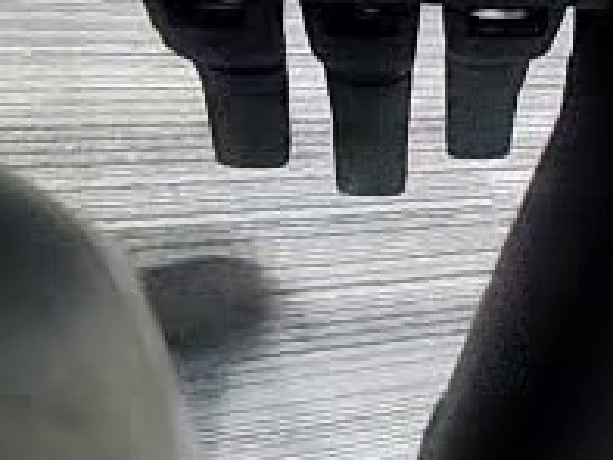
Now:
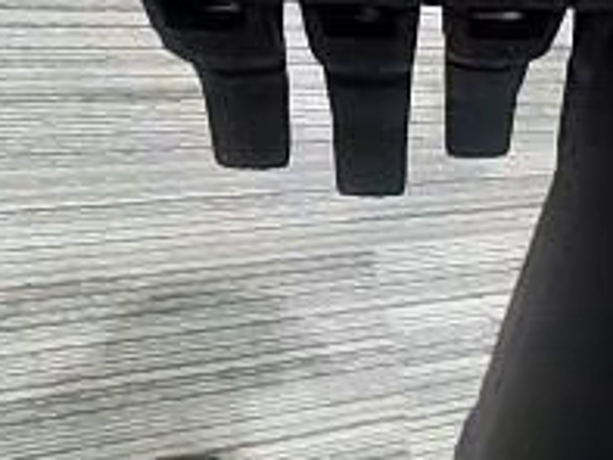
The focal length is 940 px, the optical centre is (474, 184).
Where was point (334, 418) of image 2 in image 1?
[432, 268]
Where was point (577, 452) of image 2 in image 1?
on the gripper
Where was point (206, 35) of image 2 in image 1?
on the gripper
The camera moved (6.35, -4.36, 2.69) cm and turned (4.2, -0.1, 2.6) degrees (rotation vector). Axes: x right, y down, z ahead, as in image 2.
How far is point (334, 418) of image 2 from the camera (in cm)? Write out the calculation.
In image 1: (432, 268)
Lens distortion: small
With the camera's turn undone = (432, 268) rotated by (-4.2, 0.1, -2.6) degrees = (439, 340)
Shift in x = 439 − 334 = 105 px
Pixels from centre = 439 − 474 = -35 px
Depth = (focal length × move right − pixels from centre × move ahead) ÷ shift = (940 × 6.35 − (-35) × 2.69) ÷ 105 = (5969 − (-94.15)) ÷ 105 = 6063.15 ÷ 105 = 57.7 cm
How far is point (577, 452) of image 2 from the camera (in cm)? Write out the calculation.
In image 1: it moves with the camera, so can't triangulate
Estimated depth ≈ 6.9 cm
